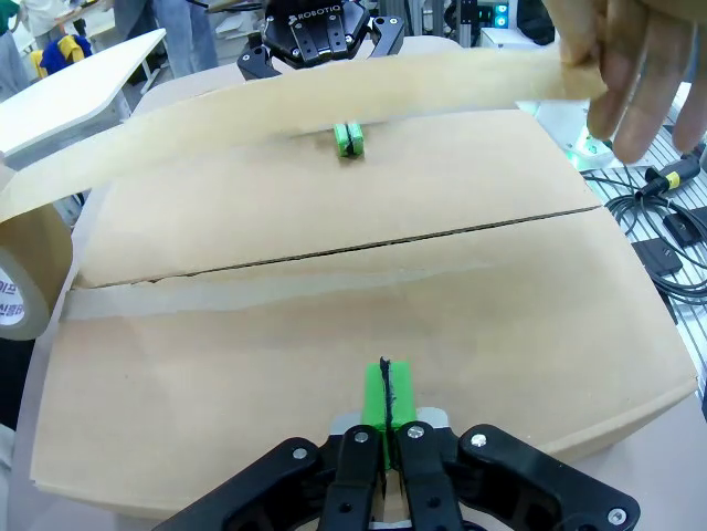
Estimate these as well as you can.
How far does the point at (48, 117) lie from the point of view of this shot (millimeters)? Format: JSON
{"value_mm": 727}
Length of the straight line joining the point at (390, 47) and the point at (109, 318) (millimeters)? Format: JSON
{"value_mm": 253}
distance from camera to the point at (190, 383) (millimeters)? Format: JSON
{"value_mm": 170}
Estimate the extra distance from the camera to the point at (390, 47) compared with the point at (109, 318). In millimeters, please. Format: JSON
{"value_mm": 53}
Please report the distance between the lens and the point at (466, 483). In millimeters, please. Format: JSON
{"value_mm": 90}
